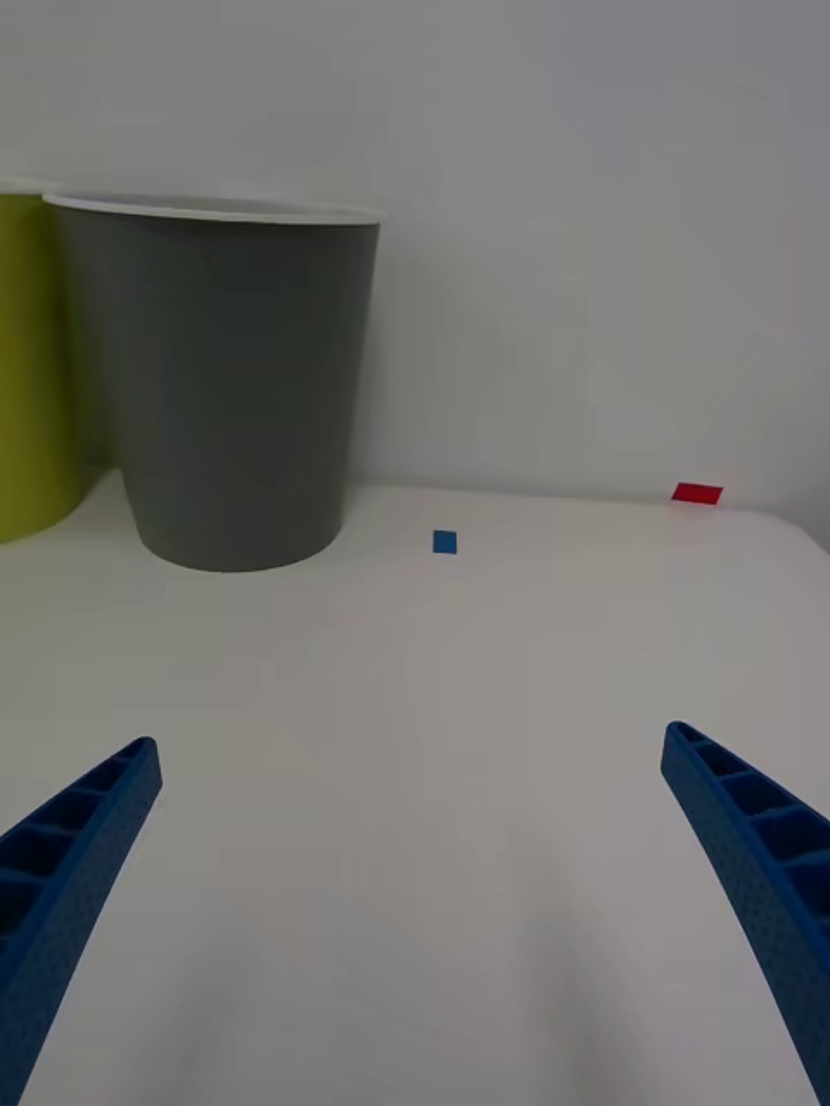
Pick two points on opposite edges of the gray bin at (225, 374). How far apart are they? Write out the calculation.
Actual size ≈ 27.9 cm
Opposite edges: (193, 567), (213, 202)
Size in pixels = √((213 - 193)² + (567 - 202)²) = 366 px
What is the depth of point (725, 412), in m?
0.60
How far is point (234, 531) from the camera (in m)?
0.46
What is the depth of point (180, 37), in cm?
46.6
